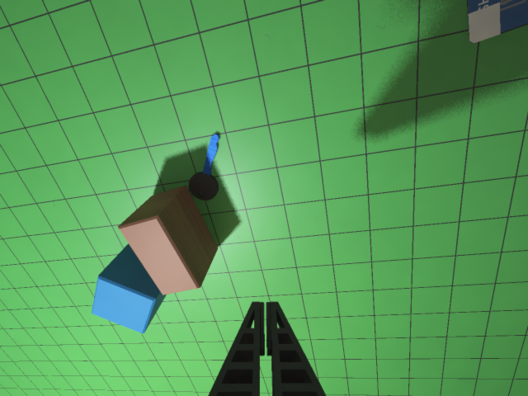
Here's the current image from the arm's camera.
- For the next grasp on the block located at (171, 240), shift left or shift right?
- Left
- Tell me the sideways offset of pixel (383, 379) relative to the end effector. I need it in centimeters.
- 12.6 cm right
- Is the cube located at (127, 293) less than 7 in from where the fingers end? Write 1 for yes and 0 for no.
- 1
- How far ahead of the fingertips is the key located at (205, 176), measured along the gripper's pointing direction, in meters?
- 0.098 m
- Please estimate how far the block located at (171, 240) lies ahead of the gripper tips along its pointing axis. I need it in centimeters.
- 5.2 cm
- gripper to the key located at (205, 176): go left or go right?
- Left
